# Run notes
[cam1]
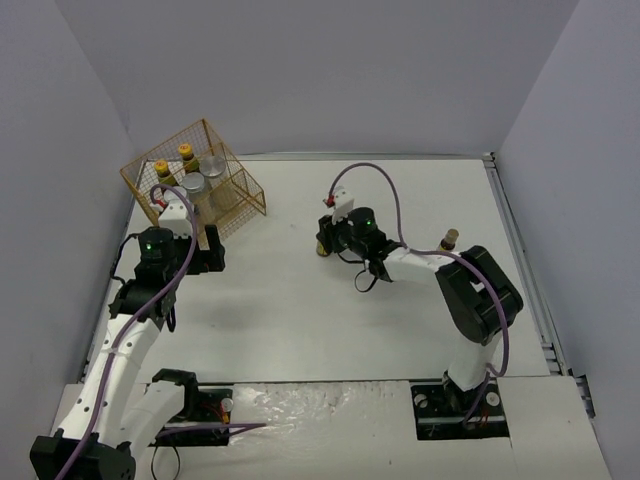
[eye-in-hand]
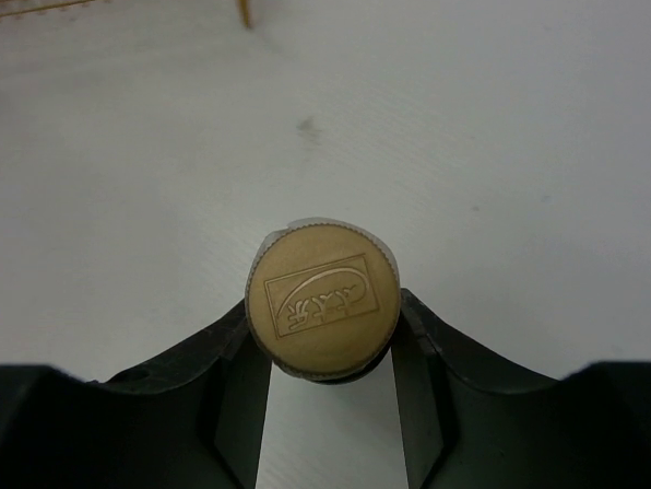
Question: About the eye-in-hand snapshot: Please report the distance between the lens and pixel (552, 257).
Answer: approximately 8.9 inches

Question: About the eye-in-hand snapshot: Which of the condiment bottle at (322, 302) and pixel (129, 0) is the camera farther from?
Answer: pixel (129, 0)

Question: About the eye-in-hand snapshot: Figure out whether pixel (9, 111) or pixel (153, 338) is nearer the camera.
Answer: pixel (153, 338)

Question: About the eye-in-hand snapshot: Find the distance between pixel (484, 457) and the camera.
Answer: approximately 2.3 inches

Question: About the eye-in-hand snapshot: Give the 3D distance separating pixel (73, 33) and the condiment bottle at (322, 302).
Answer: approximately 12.1 inches

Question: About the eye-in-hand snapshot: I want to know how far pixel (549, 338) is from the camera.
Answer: approximately 8.4 inches

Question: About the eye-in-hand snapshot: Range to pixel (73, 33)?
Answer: approximately 11.6 inches

